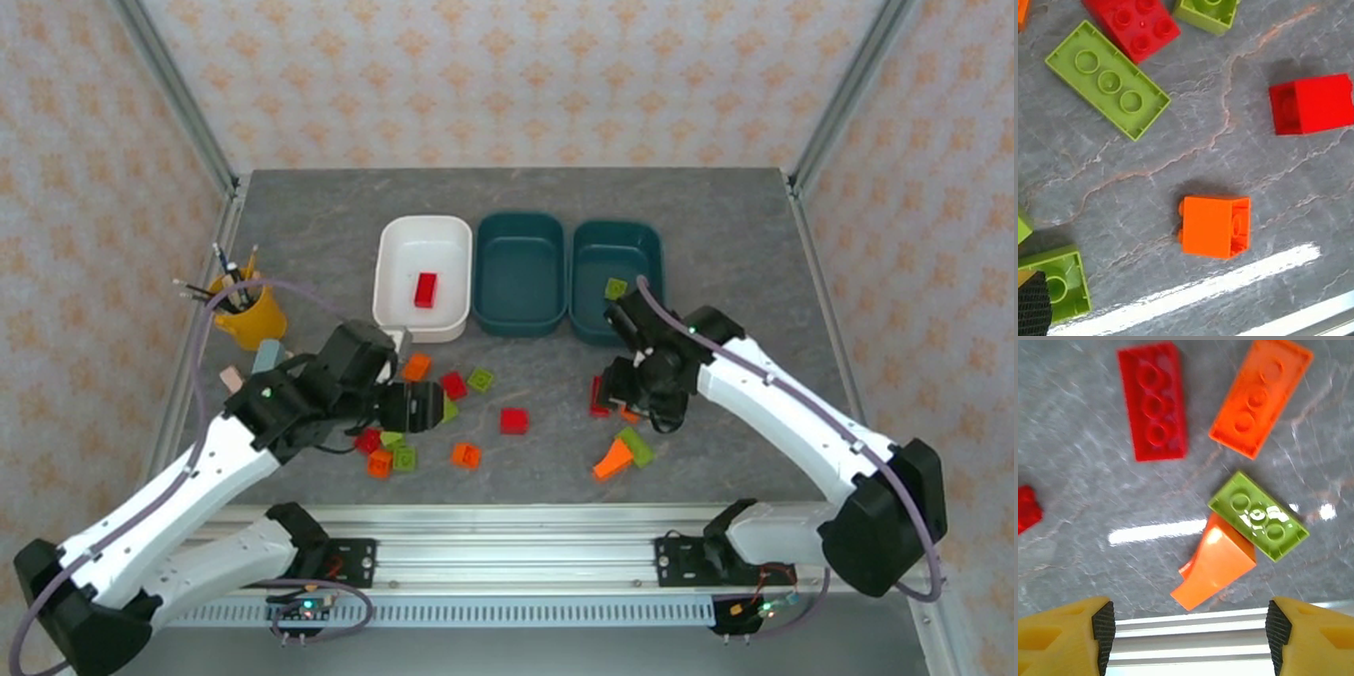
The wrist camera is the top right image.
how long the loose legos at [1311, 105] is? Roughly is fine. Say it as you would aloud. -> five centimetres
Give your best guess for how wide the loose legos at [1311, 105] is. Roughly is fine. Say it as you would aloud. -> three centimetres
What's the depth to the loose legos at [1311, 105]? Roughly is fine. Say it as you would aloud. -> twenty-six centimetres
